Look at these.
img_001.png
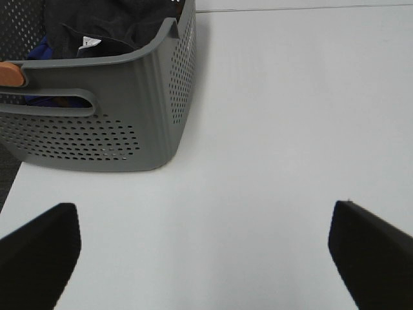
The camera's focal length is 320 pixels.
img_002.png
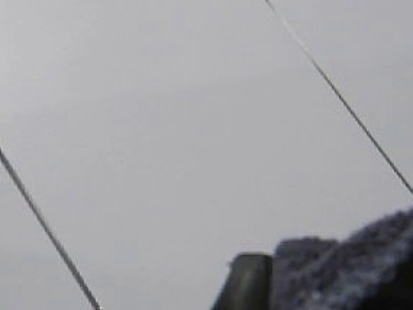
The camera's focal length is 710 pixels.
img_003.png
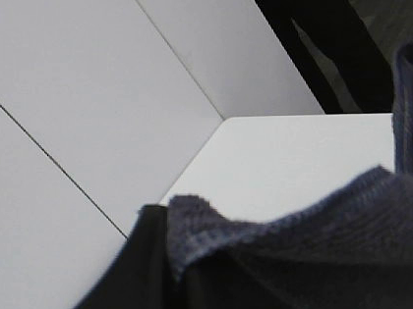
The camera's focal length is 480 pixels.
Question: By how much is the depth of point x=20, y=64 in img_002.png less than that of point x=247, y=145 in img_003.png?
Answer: 23.8 cm

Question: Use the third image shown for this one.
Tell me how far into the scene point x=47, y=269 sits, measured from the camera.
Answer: 98.4 cm

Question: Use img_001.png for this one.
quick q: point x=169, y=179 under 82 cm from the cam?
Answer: Yes

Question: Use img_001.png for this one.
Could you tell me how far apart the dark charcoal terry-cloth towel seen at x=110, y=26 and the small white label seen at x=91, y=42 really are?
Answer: 6.4 cm

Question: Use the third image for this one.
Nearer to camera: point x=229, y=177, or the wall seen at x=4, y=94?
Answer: The wall seen at x=4, y=94

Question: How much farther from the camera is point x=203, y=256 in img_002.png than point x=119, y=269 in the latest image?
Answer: 76.4 cm

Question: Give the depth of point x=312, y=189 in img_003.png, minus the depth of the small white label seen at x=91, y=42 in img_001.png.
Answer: 47.0 cm

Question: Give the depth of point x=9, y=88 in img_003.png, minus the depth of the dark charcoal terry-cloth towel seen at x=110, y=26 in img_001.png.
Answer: 42.9 cm

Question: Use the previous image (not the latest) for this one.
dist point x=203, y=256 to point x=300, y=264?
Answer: 74.9 cm

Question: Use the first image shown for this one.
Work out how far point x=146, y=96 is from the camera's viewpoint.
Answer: 32.4 cm

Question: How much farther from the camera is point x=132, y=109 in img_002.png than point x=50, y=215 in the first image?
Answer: 78.4 cm

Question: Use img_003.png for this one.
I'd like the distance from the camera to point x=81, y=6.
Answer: 100.1 cm

